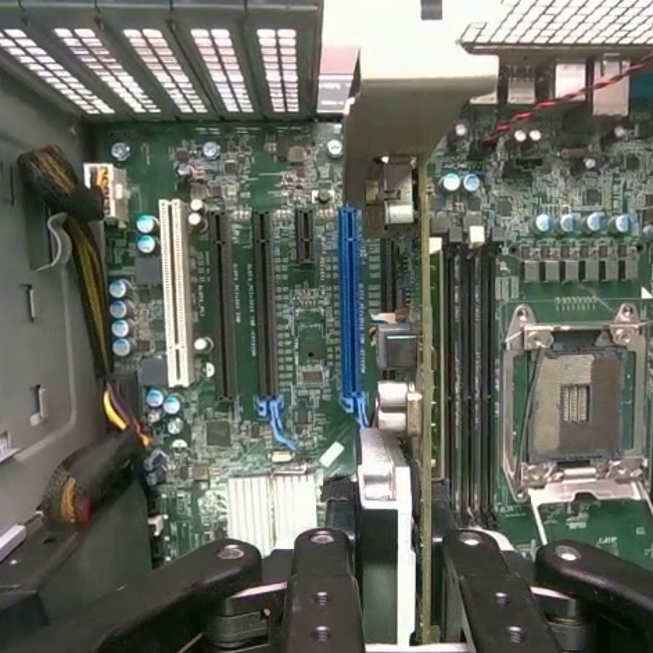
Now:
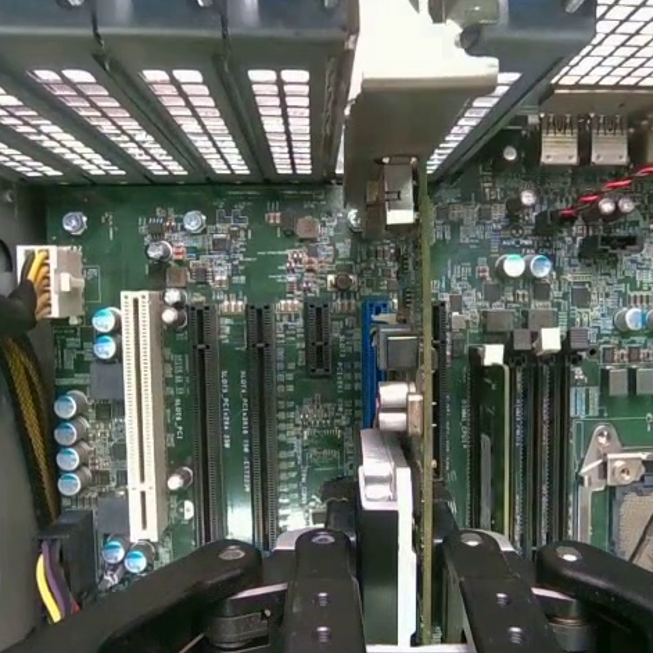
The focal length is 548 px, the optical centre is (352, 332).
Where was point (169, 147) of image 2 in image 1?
[200, 90]
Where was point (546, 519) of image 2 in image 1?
[479, 377]
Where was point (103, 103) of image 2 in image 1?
[162, 52]
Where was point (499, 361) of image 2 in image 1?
[439, 250]
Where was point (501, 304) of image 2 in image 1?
[443, 213]
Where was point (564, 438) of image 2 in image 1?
[491, 315]
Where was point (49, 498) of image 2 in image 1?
[105, 358]
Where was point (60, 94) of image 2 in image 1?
[136, 46]
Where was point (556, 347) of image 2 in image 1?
[481, 240]
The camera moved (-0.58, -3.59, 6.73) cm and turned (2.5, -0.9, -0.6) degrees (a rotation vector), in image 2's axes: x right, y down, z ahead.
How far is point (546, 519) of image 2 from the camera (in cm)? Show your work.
In image 1: (479, 377)
Lens distortion: small
Without the rotation = (479, 377) rotated by (-2.5, 0.9, 0.6) degrees = (488, 403)
Disparity in y = 403 - 519 = -116 px
Pixels from centre = 403 - 332 = 71 px
Depth = (focal length * move down - pixels from centre * move ahead) / disparity = (548 * (-3.59) - 71 * 6.73) / (-116) = (-1967.32 - 477.83) / (-116) = -2445.15 / (-116) = 21.1 cm
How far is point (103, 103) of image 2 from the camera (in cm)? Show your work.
In image 1: (162, 52)
Lens distortion: small
Without the rotation = (162, 52) rotated by (-2.5, 0.9, 0.6) degrees = (178, 81)
Disparity in x = 178 - 103 = 75 px
Pixels from centre = 178 - 352 = -174 px
Depth = (focal length * move right - pixels from centre * move ahead) / disparity = (548 * (-0.58) - (-174) * 6.73) / 75 = (-317.84 - (-1171.02)) / 75 = 853.18 / 75 = 11.4 cm
